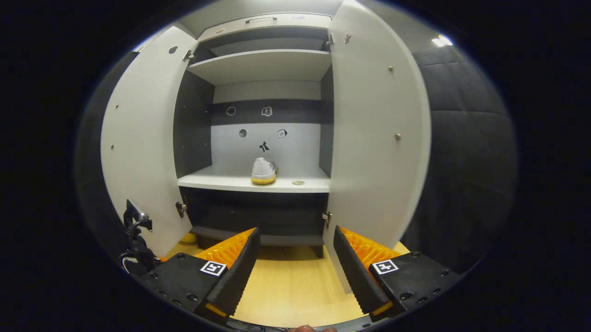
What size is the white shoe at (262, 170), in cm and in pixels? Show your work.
Real span ~ 5.8 cm
Opposite edges: (252, 169), (275, 173)
Span in pixels = sqrt((275 - 252)**2 + (173 - 169)**2) = 23 px
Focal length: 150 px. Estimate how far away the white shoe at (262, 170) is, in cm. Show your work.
Distance from the camera = focal length * real span / span in pixels = 150 * 5.8 / 23 = 37.8 cm
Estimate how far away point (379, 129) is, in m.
0.173
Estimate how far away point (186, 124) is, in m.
0.384
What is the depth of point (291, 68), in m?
0.416
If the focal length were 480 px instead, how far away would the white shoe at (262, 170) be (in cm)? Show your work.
Distance from the camera = focal length * real span / span in pixels = 480 * 5.8 / 23 = 121.0 cm
